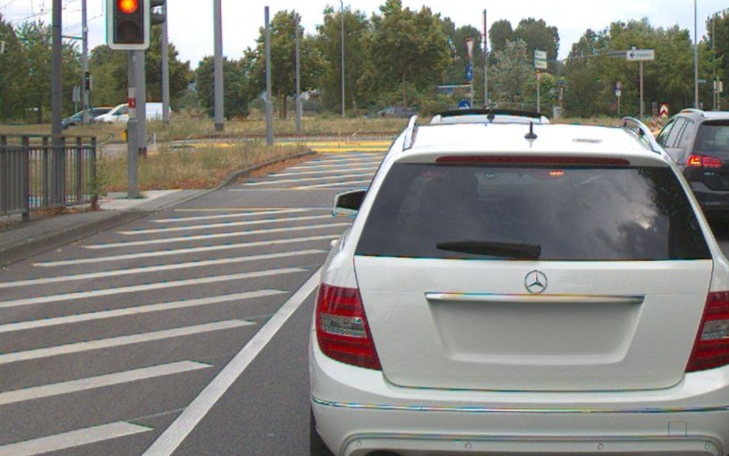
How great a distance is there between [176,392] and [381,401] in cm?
291

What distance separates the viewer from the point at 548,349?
4.77m

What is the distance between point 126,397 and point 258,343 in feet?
5.17

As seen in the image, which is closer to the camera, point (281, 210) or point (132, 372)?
point (132, 372)

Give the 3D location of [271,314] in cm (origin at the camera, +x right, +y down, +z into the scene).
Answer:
(-66, 59, 1013)

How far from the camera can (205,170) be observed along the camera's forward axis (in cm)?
2584

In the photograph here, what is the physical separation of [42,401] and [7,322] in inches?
110

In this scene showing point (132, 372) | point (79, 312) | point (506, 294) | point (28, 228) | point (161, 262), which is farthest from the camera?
point (28, 228)

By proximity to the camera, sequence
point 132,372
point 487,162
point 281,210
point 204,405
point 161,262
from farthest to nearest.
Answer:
point 281,210
point 161,262
point 132,372
point 204,405
point 487,162

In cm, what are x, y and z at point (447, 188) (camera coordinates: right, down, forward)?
(31, -14, 502)

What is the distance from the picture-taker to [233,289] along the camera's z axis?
11633 mm

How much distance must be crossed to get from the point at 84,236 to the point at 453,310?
37.3ft

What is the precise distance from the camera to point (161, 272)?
42.1 ft

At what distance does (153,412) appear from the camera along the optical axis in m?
7.11

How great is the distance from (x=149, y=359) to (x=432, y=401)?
4060mm

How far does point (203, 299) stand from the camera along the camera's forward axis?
1097 cm

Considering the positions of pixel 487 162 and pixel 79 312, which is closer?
pixel 487 162

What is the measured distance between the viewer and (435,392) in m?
4.83

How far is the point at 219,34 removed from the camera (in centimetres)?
5116

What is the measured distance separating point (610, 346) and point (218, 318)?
18.8ft

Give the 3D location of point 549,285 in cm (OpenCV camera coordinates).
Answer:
(64, 19, 476)

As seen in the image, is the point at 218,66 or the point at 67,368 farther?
the point at 218,66

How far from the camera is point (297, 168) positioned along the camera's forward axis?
30.0 m
